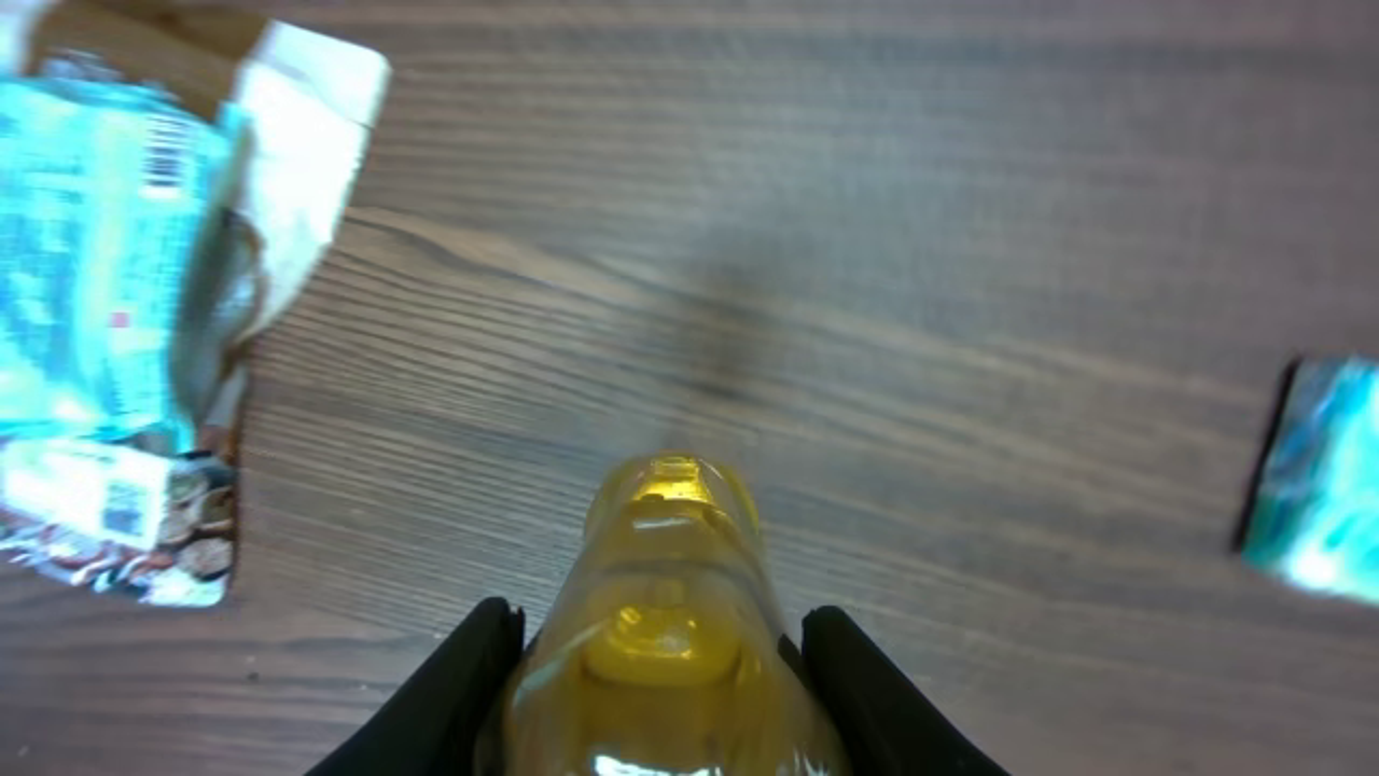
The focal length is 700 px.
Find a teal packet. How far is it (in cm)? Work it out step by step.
Pixel: (117, 164)
Opposite edges: (99, 437), (124, 85)
Size in pixels = √((124 - 99)² + (437 - 85)²) = 353 px
Physical size ≈ 12.2 cm
Depth = focal length × physical size / size in pixels = 700 × 12.2 / 353 = 24.2 cm
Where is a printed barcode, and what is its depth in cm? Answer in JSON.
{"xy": [164, 160], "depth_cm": 23.3}
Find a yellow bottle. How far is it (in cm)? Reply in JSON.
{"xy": [653, 690], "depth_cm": 8.1}
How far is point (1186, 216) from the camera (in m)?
0.24
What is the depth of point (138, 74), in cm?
24.5
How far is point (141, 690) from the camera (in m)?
0.29
